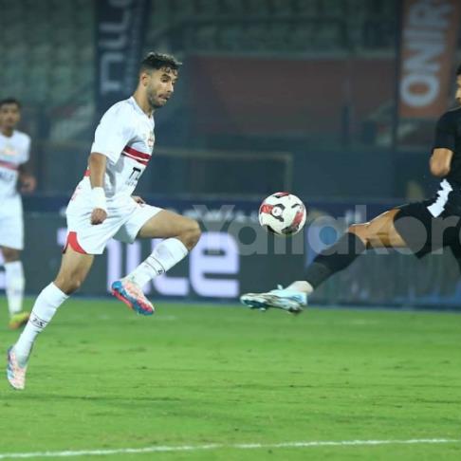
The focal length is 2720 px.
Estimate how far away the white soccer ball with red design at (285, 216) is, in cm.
1812.5
